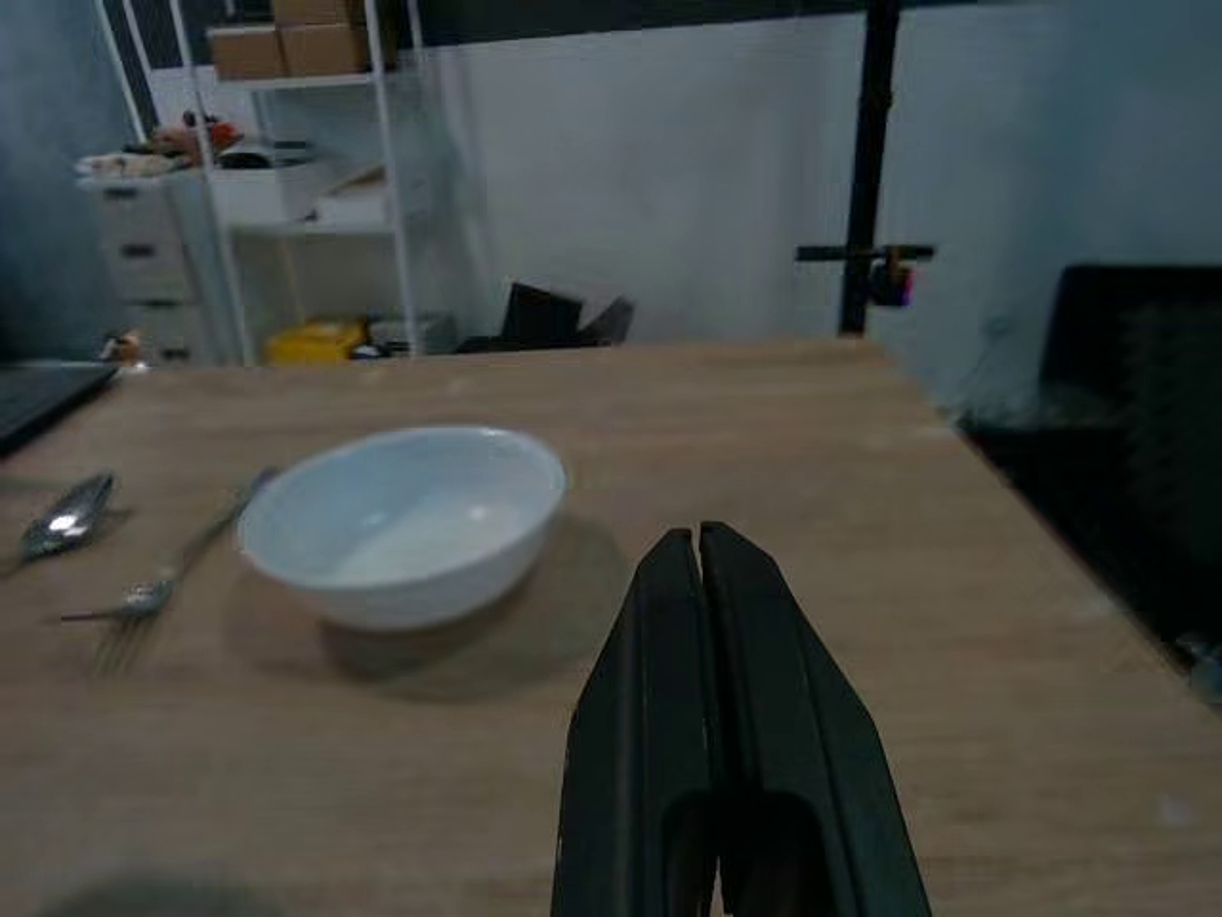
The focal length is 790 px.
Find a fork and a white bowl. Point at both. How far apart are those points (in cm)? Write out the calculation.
Fork: pixel (163, 583), depth ≈ 40.1 cm
White bowl: pixel (403, 522), depth ≈ 41.7 cm
Gap across the image ≈ 12.3 cm
Depth gap = 41.7 − 40.1 = 1.6 cm
Distance = √(gap across the image² + depth gap²) = √(12.3² + 1.6²) = 12.4 cm
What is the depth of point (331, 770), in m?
0.286
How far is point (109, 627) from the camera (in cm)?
37.2
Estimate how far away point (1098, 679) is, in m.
0.297
